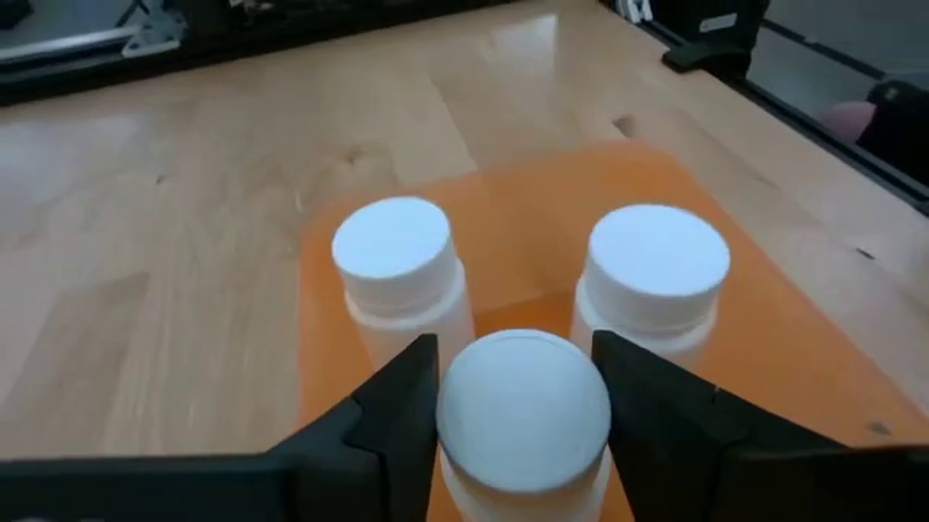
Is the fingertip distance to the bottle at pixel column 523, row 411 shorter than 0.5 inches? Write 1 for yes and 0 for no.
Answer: 0
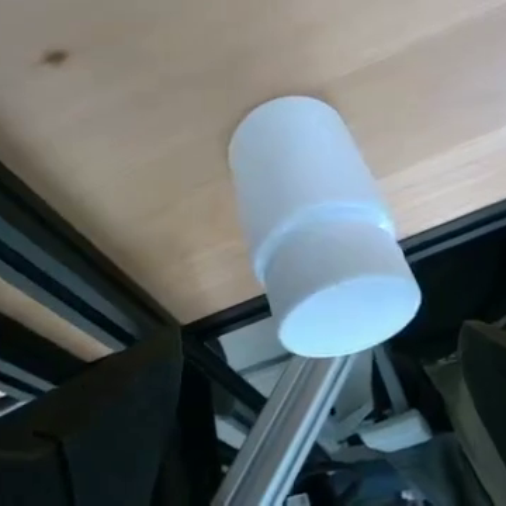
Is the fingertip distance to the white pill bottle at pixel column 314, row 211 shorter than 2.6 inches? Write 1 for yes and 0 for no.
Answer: 1
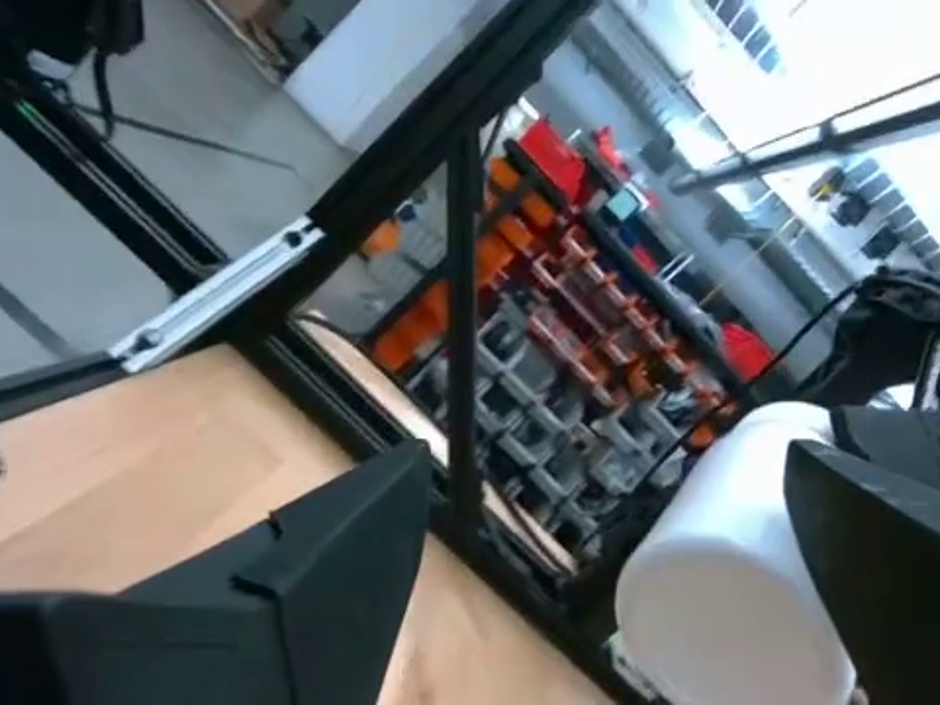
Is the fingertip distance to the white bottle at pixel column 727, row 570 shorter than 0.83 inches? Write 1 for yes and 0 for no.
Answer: 0
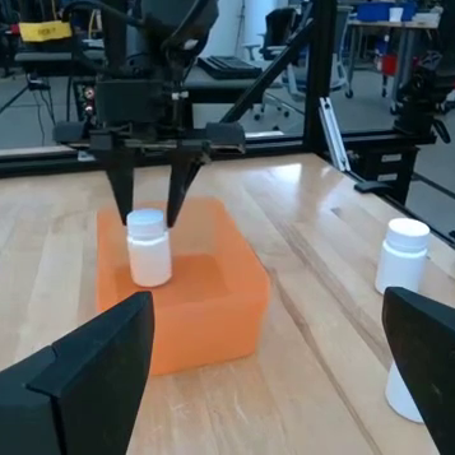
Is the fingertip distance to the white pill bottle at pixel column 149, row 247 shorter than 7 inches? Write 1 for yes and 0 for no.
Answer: 0
